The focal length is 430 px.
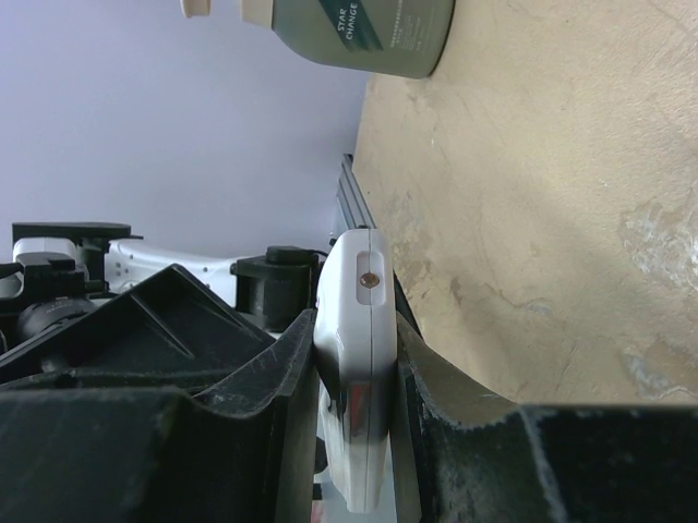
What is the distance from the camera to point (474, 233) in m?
0.292

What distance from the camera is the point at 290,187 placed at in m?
0.712

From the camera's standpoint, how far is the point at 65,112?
58.8 centimetres

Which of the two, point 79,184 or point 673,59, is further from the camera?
point 79,184

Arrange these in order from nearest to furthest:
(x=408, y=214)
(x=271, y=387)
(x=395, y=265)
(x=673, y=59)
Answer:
(x=271, y=387)
(x=673, y=59)
(x=408, y=214)
(x=395, y=265)

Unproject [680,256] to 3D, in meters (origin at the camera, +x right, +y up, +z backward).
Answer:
(0.114, 0.004, -0.150)

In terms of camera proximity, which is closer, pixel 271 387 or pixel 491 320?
pixel 271 387

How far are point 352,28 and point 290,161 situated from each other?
1.226 ft

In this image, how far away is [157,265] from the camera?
477 mm

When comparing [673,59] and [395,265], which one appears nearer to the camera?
[673,59]

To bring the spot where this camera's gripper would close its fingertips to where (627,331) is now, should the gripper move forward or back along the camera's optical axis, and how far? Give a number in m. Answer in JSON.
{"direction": "forward", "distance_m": 0.020}

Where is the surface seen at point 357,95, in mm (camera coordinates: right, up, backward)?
(-1, 258, -638)

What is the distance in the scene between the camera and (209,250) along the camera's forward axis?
2.463 feet

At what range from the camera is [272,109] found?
632mm

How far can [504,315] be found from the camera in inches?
10.00

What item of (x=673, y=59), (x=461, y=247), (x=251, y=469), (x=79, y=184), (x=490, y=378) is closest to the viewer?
(x=251, y=469)

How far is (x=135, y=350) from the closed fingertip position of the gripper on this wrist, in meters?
0.093

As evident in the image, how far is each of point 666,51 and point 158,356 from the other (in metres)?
0.225

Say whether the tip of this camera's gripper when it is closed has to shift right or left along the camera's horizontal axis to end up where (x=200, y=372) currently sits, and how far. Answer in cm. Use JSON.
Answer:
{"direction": "left", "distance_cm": 5.7}

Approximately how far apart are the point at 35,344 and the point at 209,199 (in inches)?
22.41

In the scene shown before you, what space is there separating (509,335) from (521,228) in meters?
0.062

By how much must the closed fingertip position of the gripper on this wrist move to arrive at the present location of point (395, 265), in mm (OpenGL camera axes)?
(41, 21, -300)

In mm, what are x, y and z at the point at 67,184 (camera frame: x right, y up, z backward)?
(-442, 127, -645)

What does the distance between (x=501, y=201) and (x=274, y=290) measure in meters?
0.247

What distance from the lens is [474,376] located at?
285mm

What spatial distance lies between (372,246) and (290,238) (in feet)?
2.172

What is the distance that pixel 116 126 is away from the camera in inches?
23.99
